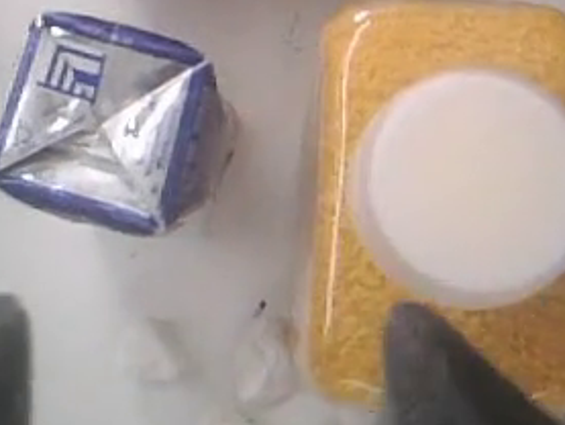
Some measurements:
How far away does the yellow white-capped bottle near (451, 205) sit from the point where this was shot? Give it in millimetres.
~167 mm

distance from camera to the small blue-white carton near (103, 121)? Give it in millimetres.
~229 mm

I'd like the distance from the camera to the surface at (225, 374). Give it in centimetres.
~32.3 cm

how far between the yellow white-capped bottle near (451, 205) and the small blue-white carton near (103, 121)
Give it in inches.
~3.7 in

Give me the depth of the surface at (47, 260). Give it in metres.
~0.327 m

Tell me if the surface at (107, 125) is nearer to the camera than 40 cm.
yes

